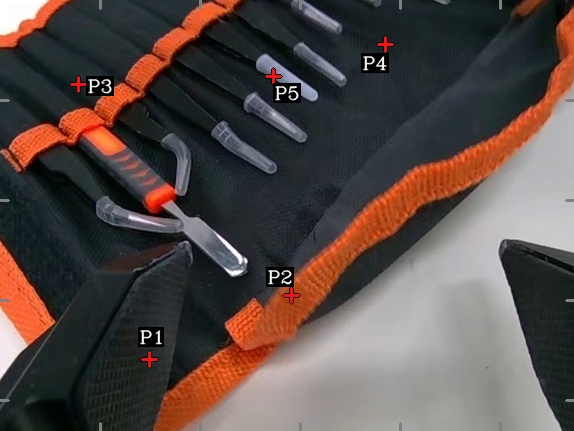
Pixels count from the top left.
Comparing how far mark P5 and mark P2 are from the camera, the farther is mark P5.
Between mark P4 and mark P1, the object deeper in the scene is mark P4.
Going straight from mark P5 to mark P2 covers 9.0 centimeters.
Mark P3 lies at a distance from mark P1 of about 11.4 centimeters.
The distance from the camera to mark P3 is 15.7 centimeters.
